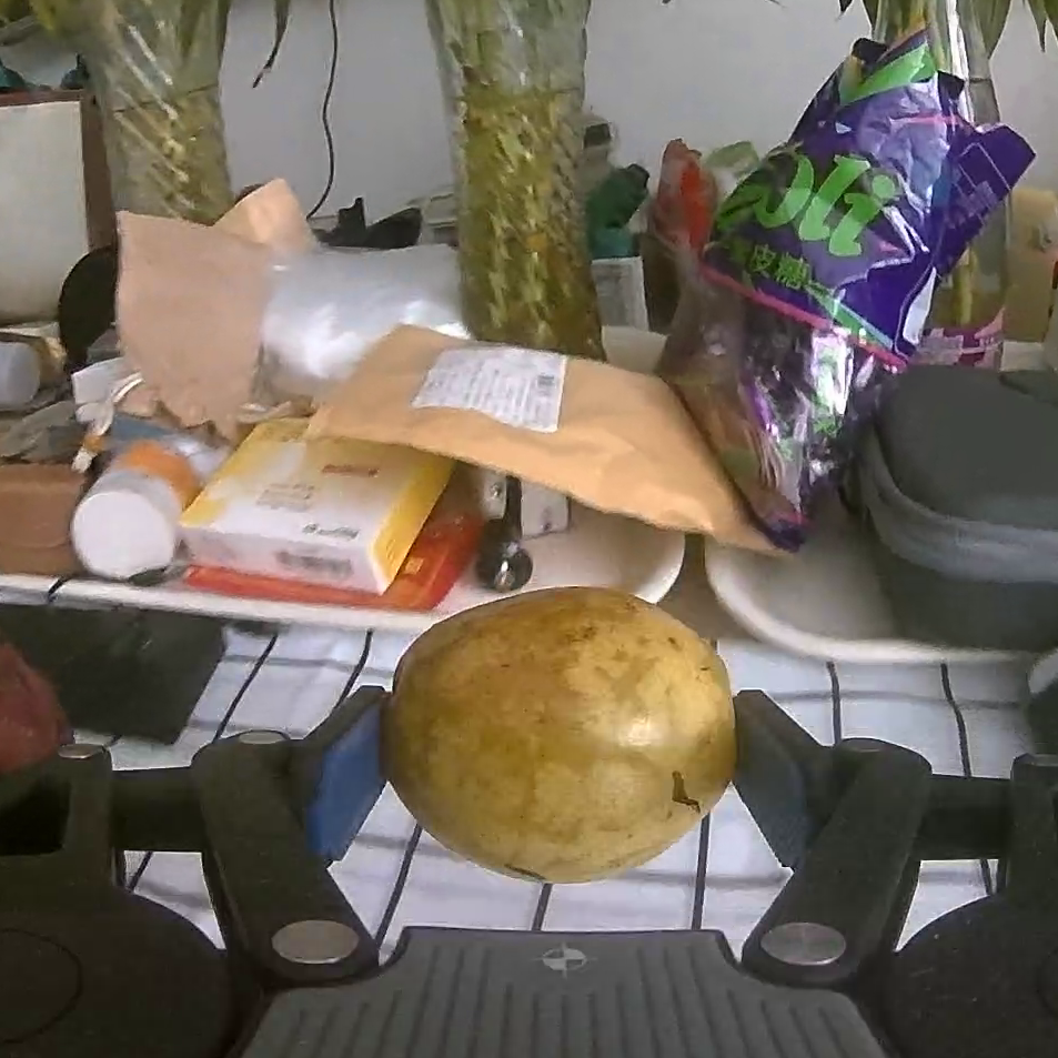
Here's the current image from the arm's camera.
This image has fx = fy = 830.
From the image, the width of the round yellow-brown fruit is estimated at 5.4 cm.
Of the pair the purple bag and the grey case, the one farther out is the purple bag.
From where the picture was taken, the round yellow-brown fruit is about 11.2 cm away.
